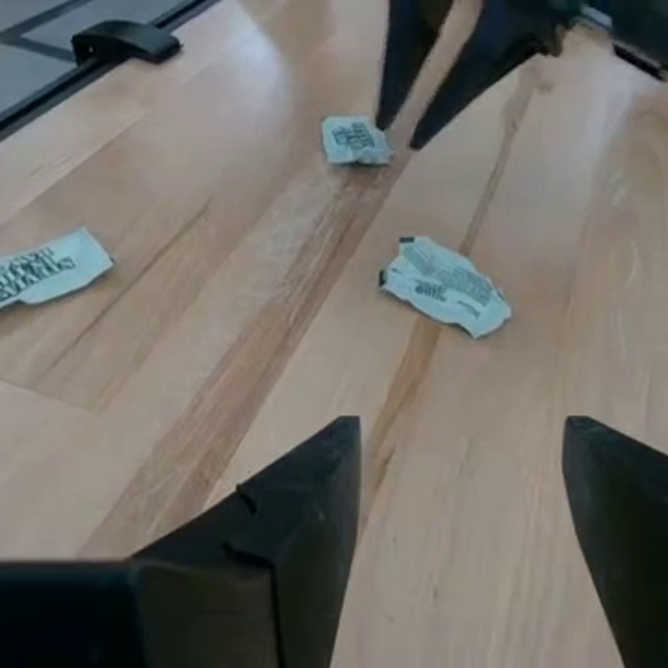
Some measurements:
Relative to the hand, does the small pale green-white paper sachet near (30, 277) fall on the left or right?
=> Left.
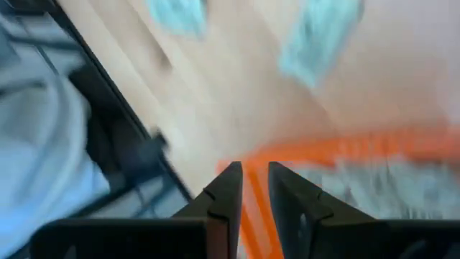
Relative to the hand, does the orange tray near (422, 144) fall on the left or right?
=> Right.
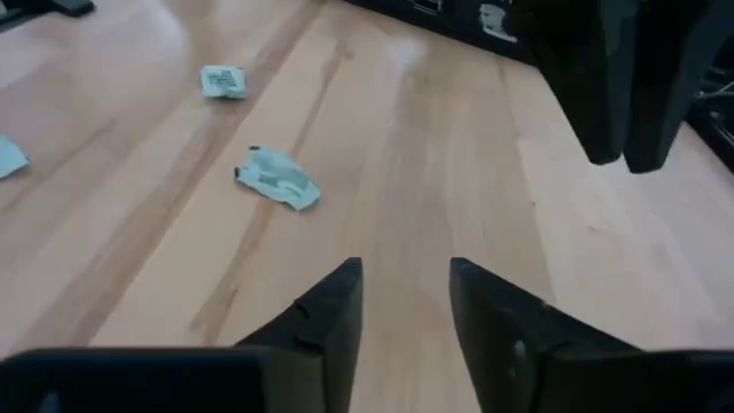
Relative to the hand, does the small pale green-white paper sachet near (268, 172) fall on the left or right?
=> Left.
